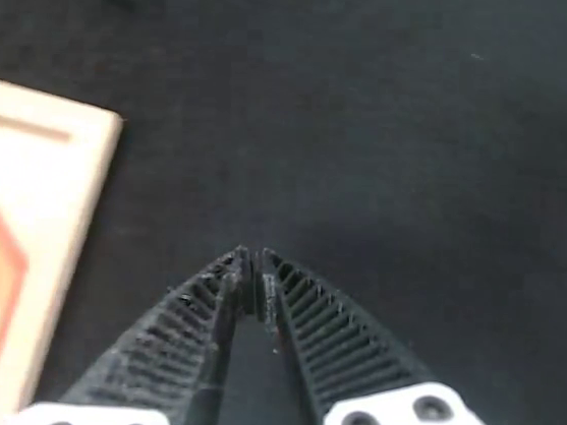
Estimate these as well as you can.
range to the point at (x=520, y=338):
163 millimeters.
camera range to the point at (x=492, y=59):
178 millimeters.
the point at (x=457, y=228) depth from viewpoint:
166 millimeters.
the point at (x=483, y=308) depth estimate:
163 millimeters.
